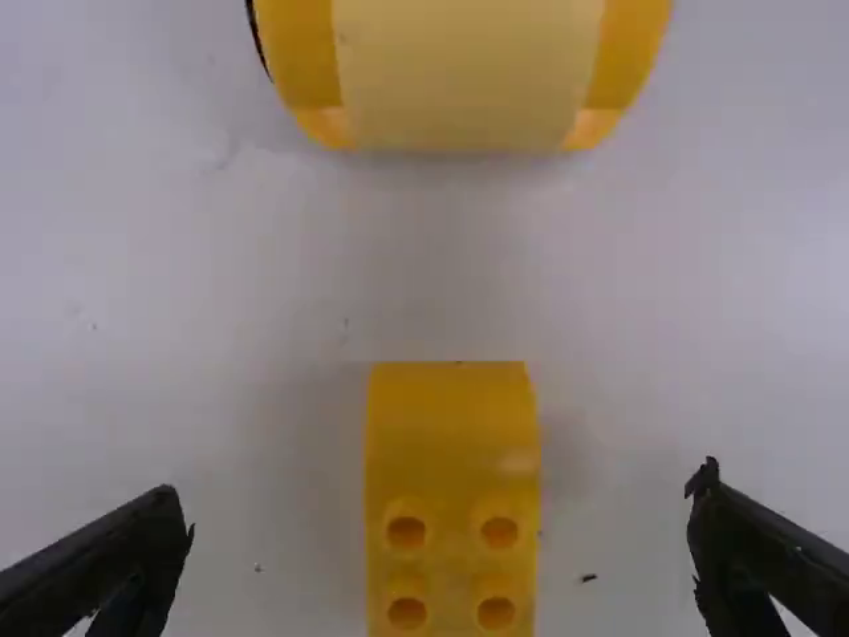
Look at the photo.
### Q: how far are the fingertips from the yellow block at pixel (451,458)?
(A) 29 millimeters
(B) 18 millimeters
B

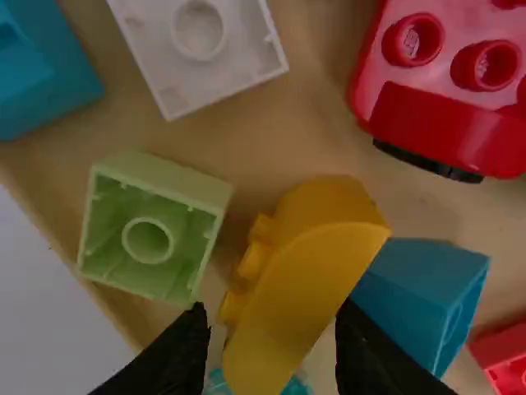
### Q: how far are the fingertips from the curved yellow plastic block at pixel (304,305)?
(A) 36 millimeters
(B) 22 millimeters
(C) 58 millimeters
B

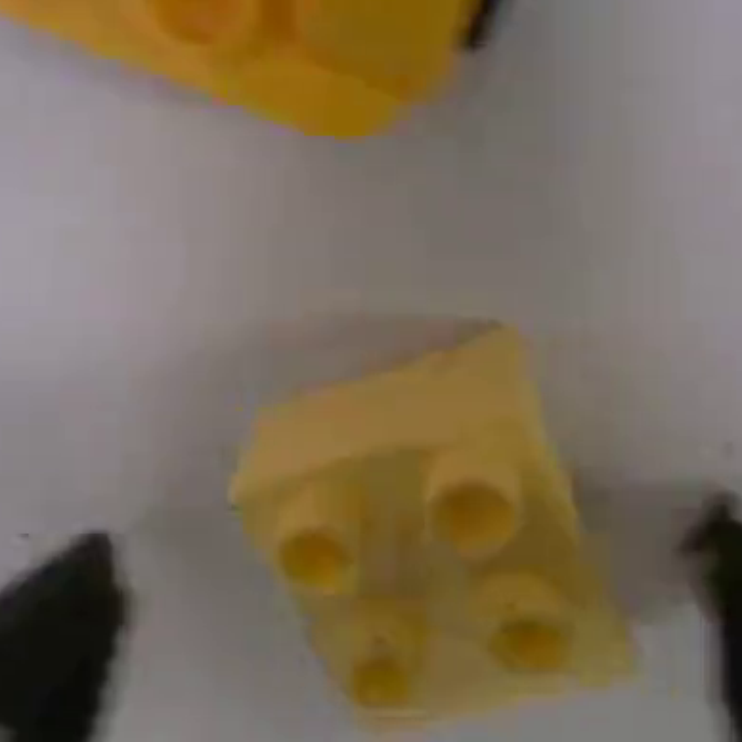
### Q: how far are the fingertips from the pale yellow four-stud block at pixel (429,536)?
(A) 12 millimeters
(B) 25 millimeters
B

